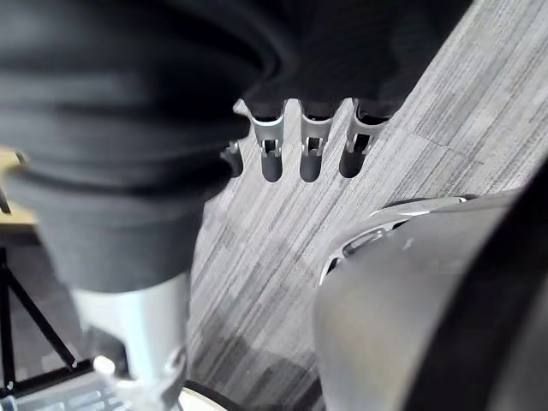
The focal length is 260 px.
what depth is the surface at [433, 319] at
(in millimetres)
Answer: 127 mm
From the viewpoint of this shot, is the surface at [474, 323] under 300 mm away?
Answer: yes
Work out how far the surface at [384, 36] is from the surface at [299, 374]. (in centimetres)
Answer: 71.1 cm
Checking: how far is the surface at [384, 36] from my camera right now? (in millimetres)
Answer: 62 mm
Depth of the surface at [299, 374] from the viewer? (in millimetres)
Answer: 626 mm
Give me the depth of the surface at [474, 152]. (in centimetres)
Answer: 46.8 cm
